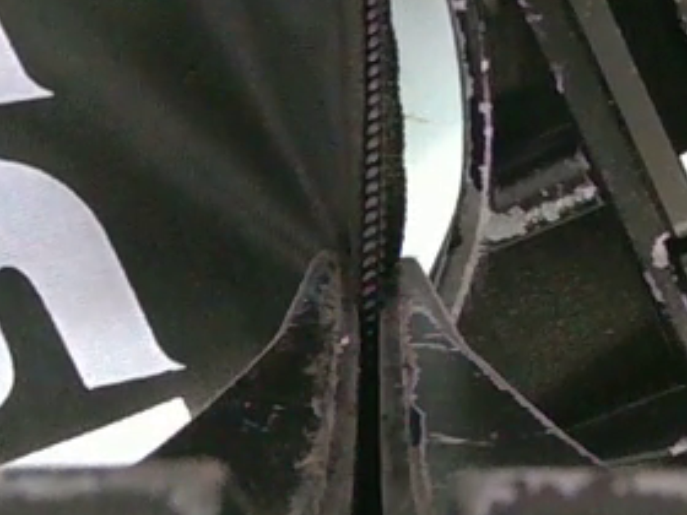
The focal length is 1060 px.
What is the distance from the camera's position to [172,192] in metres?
0.231

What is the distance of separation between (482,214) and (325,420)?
0.061 m

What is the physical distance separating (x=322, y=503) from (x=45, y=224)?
6.70 inches

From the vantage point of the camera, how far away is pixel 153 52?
22.3cm

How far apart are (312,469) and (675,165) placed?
2.72 inches

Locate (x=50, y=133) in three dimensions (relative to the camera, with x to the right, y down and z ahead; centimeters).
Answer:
(-6.1, -2.6, 22.2)

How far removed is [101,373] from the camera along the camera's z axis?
0.778 feet

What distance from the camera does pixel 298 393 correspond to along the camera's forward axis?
97 mm

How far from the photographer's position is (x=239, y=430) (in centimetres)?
8.9

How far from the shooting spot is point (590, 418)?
0.155m

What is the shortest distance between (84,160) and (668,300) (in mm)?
134

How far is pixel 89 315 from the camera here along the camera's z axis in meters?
0.234

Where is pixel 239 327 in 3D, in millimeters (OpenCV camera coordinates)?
(-23, 15, 243)

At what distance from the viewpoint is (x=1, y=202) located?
0.731 ft

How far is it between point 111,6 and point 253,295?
0.233 ft

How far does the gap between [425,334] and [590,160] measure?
3.6 centimetres

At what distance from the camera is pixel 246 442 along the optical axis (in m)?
0.085

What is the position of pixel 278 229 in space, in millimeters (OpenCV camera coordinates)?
(-14, -7, 238)
